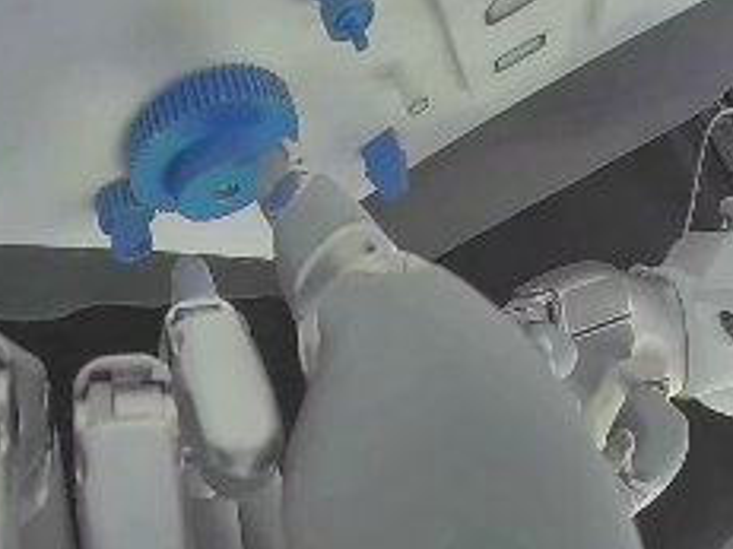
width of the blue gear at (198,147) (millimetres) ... 57
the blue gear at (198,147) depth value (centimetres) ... 12.5
